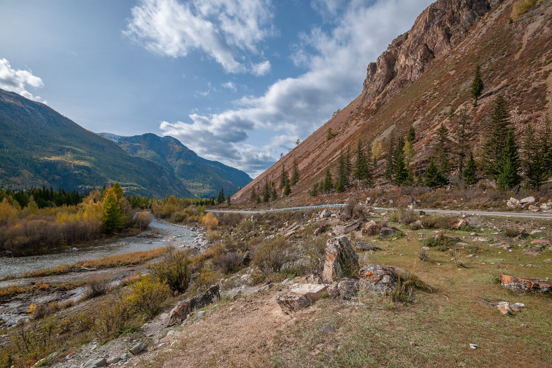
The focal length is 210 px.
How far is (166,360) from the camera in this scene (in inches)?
198

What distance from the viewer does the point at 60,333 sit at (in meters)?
9.71

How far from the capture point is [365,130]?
69688mm

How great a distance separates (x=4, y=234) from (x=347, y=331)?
44.2 m

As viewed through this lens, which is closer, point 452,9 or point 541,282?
point 541,282

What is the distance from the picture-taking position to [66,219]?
121 feet

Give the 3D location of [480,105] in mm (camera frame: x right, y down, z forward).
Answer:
(37953, -14643, 38875)

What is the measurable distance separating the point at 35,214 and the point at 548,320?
6791 centimetres

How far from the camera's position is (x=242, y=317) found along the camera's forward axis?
6430 millimetres

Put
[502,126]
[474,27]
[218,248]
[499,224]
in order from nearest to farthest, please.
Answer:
[499,224], [218,248], [502,126], [474,27]

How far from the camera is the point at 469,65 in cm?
5041

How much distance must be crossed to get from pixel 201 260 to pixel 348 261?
16.3 m

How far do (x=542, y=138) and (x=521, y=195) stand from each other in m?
13.4

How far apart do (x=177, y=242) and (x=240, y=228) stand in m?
11.9

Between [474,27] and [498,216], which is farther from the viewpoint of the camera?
[474,27]

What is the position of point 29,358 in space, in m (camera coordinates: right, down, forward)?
(-8.48, 6.01, 7.21)

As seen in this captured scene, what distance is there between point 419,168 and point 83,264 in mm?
50456

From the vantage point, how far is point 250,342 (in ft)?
15.8

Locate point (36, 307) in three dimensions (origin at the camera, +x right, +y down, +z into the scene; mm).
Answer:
(-14962, 7732, 13062)

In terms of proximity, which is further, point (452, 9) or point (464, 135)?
point (452, 9)

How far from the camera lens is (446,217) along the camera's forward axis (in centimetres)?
1306

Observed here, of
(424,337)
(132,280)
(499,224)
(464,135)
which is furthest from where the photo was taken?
(464,135)

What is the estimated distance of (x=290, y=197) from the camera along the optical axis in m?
60.1
